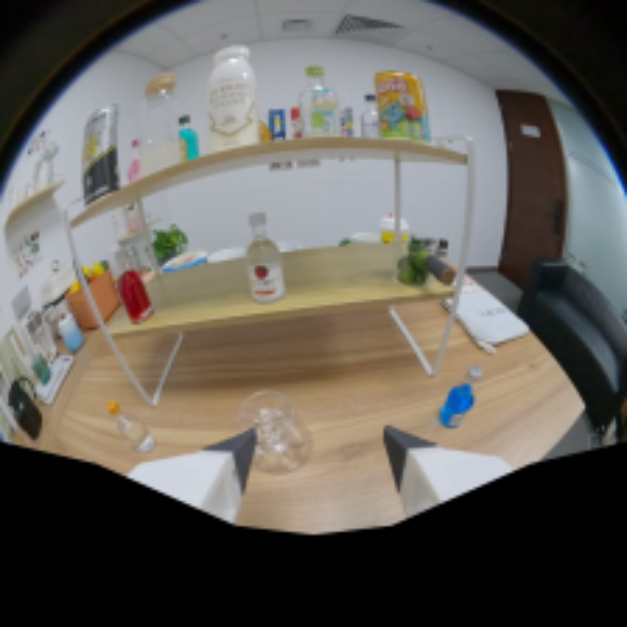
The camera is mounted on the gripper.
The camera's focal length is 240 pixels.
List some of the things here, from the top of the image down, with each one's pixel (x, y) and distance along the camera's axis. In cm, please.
white bottle: [370, 127]; 25.2 cm
blue bottle: [191, 141]; 24.5 cm
white bottle: [118, 216]; 100.8 cm
two-tier wooden shelf: [356, 275]; 31.9 cm
white bottle: [267, 281]; 25.7 cm
red bottle: [132, 295]; 24.5 cm
white notebook: [485, 317]; 44.6 cm
blue bottle: [460, 401]; 25.1 cm
small bottle with orange cap: [130, 426]; 23.2 cm
clear glass bowl: [284, 443]; 23.1 cm

